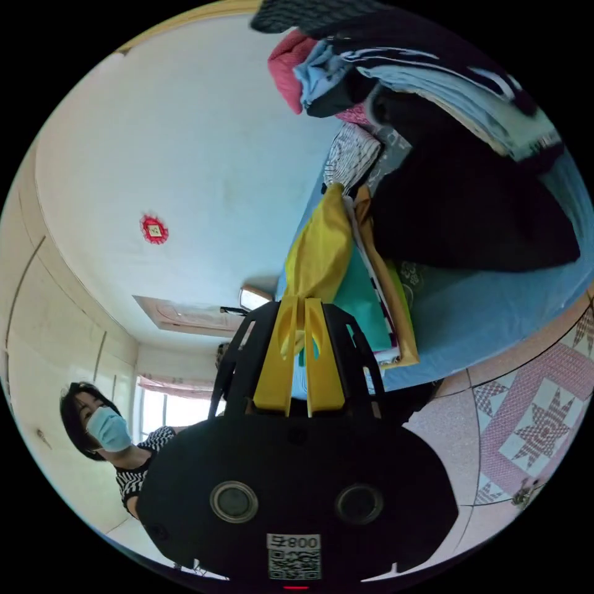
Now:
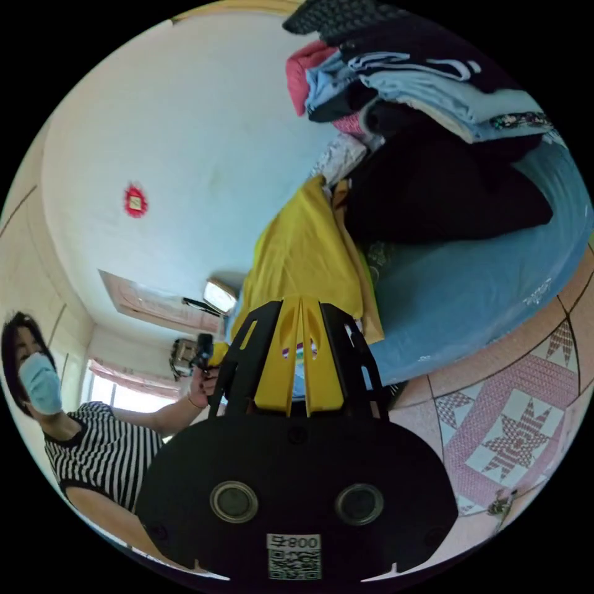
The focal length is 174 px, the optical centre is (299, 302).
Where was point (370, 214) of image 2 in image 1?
[402, 239]
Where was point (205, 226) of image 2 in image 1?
[230, 239]
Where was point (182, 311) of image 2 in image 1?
[221, 319]
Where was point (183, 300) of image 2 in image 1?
[221, 309]
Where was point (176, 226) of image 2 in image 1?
[201, 244]
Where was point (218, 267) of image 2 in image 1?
[250, 274]
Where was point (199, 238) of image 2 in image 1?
[226, 252]
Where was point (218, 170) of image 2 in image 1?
[230, 185]
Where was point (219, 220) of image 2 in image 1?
[243, 232]
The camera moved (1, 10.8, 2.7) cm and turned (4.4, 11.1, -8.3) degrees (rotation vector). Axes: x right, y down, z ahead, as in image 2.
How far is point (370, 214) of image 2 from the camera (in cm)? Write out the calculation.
In image 1: (402, 239)
Lens distortion: too large to triangulate
Depth by eye: about 31.5 cm
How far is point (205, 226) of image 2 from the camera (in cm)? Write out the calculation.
In image 1: (230, 239)
Lens distortion: too large to triangulate
Depth by eye: about 132.4 cm
